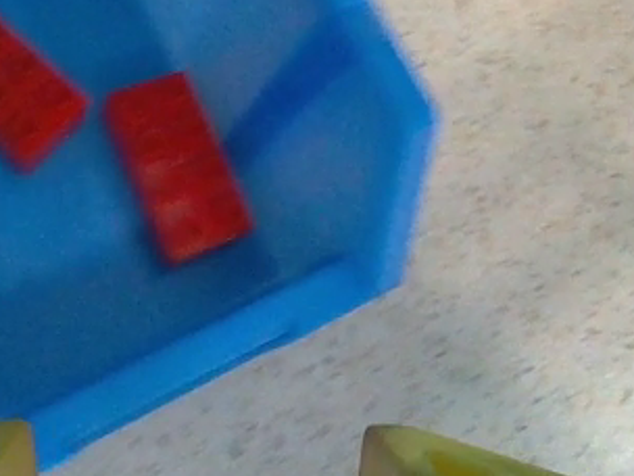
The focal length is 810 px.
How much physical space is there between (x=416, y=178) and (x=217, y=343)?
2.85 inches

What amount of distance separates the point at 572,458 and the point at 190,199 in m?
0.18

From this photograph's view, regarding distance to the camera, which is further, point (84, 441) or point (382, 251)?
point (382, 251)

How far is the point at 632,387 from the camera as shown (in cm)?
35.3

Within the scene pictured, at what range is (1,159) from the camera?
273 mm

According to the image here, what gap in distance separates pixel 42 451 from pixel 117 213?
10.0cm

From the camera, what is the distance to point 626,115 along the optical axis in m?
0.39

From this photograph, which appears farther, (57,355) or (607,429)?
(607,429)

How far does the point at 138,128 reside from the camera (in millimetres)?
277

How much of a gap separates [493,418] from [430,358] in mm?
32

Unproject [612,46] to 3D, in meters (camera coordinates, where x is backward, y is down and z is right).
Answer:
(-0.396, -0.089, 0.135)

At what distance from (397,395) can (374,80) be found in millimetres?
143

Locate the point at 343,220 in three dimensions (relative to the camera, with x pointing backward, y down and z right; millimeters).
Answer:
(-248, -6, 7)

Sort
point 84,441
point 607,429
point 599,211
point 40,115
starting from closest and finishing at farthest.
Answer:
point 84,441 < point 40,115 < point 607,429 < point 599,211

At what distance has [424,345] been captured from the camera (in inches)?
12.69

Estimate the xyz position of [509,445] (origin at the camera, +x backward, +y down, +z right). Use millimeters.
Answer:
(-325, 77, 70)

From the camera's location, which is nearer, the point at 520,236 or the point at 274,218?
the point at 274,218

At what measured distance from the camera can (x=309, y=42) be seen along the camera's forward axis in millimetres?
226

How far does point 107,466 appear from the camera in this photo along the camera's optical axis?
0.878 feet

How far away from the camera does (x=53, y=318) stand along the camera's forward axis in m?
0.27

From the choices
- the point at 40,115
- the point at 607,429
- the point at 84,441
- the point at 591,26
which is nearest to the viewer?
the point at 84,441

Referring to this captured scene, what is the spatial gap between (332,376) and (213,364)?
0.267 feet

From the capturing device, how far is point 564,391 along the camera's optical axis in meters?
0.34
